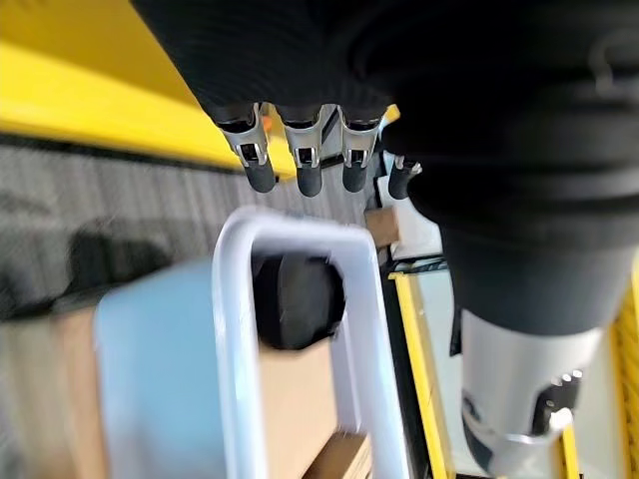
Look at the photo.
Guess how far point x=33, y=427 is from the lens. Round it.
about 18 in
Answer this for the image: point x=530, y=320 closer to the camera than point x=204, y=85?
yes
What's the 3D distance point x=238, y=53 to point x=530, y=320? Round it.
about 3 in
